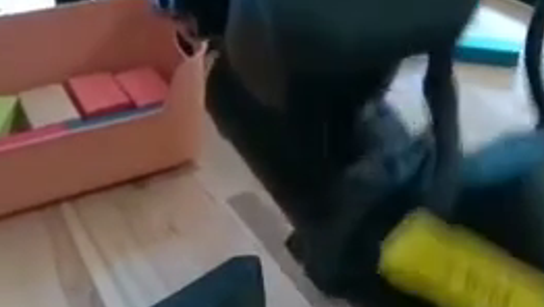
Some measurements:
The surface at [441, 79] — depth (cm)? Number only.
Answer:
20
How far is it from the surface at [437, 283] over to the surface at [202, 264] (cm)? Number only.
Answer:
22
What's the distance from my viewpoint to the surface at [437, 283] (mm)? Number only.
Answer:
186
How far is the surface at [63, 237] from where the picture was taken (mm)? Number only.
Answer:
417
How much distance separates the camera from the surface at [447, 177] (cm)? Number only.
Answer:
19
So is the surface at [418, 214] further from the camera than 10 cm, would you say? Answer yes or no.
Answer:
Yes
